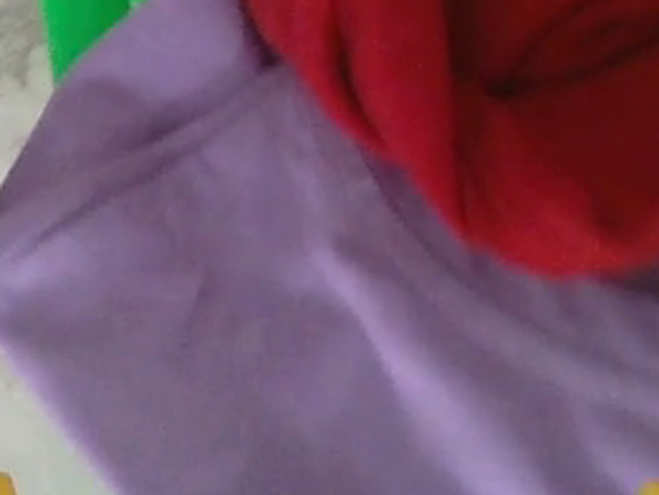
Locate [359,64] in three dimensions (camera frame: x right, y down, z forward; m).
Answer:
(0.005, -0.032, 0.172)

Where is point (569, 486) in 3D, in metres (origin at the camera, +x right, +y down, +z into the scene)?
(0.046, 0.046, 0.198)

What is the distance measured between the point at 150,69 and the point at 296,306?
0.196ft

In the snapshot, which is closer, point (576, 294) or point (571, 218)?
point (571, 218)

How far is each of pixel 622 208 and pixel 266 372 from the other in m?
0.087

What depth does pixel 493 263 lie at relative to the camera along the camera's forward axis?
0.202 meters

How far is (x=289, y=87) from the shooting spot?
20.9 centimetres

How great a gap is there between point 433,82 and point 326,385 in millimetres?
76

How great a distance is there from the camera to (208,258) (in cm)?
21.1

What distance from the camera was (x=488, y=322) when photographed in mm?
201

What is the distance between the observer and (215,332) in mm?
211

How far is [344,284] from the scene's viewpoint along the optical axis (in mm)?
208

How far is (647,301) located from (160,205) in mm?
100

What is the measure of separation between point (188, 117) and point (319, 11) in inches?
2.08

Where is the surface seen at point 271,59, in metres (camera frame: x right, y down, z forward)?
(-0.013, -0.041, 0.214)

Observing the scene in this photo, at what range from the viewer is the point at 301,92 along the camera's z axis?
208mm

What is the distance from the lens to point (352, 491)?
8.38 inches

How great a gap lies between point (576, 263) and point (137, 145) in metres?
0.097

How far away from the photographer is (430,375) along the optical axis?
204 millimetres

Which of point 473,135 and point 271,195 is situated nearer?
point 473,135
